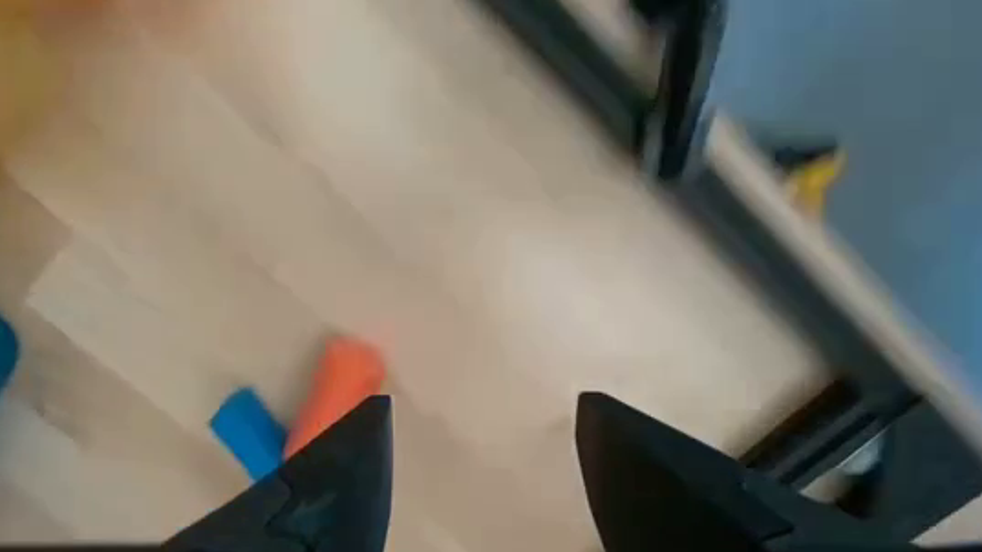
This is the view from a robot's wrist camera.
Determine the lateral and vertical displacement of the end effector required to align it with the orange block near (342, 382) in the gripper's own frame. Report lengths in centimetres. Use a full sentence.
In the end effector's frame, pointing the fingers straight at the orange block near (342, 382) calls for a shift of 4.7 centimetres left and 5.9 centimetres down.
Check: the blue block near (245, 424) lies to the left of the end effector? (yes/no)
yes
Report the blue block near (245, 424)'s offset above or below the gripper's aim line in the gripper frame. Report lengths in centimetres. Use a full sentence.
The TCP, moving up or down in the gripper's own frame to center on the blue block near (245, 424), needs to go 8.3 centimetres down.
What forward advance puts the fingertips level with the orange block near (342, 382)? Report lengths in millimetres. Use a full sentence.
Moving straight along its axis, the tool tip reaches the level of the orange block near (342, 382) after 143 millimetres.
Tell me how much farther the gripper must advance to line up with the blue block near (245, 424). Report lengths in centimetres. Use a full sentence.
Only counting the approach direction, the blue block near (245, 424) is forward of the fingertip plane by 14.8 centimetres.
